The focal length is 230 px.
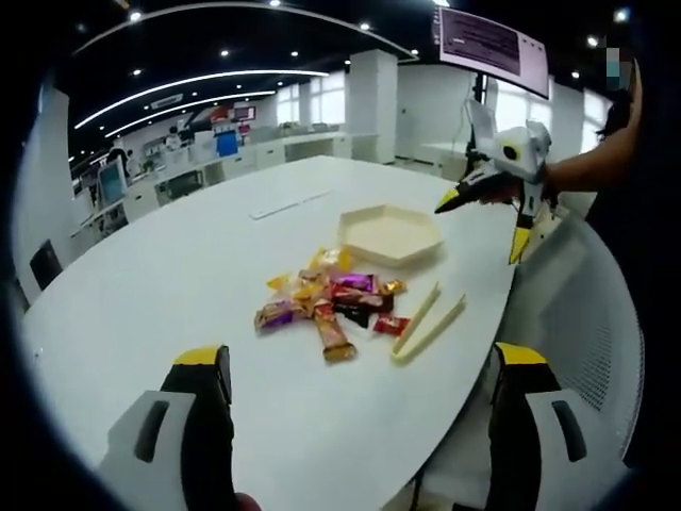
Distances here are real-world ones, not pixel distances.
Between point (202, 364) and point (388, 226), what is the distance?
1.516 feet

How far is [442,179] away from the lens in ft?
2.910

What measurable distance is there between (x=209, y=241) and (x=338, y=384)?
455mm

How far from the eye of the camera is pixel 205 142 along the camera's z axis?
5.818ft

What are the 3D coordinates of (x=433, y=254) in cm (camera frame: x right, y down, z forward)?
(14.3, 0.5, 40.9)

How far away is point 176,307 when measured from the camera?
0.279 meters

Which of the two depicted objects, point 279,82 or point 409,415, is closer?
point 409,415

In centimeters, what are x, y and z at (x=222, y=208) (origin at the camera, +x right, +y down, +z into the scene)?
(-44.6, -14.5, 63.9)

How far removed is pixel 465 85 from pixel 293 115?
4875 mm

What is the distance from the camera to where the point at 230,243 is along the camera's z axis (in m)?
0.450

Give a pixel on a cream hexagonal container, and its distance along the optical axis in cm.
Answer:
[389,233], 47.1 cm

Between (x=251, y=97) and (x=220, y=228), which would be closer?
(x=220, y=228)

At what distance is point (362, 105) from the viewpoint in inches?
149.94

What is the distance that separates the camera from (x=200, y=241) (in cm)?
46.0

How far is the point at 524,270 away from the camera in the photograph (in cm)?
35.9

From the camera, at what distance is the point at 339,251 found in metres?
0.369

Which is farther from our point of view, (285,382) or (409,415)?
(285,382)

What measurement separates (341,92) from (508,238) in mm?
5823

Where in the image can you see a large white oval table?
[159, 266]
